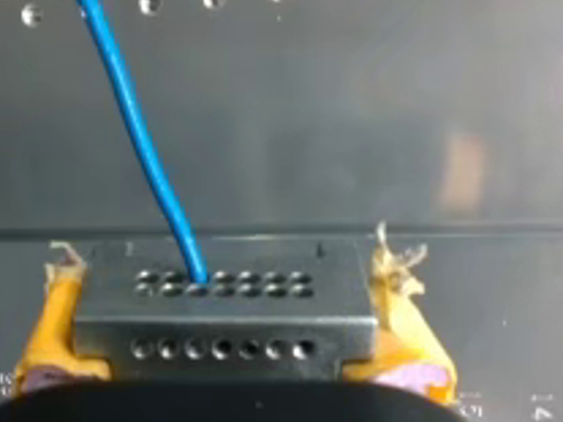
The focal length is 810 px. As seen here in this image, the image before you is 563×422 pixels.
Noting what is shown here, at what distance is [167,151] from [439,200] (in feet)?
0.27

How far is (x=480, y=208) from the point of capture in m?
0.24

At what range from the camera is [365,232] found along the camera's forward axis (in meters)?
0.24

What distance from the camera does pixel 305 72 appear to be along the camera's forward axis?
0.782 feet

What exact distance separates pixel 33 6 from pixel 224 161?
7.7 cm

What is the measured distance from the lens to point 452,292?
24.3 cm

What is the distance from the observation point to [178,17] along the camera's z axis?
0.24 metres

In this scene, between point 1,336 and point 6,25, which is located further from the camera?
point 1,336

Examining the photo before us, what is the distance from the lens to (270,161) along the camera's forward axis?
0.809 feet

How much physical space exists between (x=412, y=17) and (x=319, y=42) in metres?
0.03

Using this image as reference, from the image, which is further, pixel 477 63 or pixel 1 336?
pixel 1 336

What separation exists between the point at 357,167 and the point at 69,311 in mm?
136

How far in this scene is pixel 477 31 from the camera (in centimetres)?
22.6

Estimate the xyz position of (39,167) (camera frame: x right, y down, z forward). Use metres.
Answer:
(-0.080, -0.014, 0.265)

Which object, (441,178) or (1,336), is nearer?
(441,178)

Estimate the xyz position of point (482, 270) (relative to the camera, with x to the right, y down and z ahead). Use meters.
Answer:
(0.058, 0.017, 0.240)

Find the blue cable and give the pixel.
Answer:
(118, 77)

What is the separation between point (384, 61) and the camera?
233 millimetres

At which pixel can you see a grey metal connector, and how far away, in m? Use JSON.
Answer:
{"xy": [218, 322], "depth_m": 0.111}
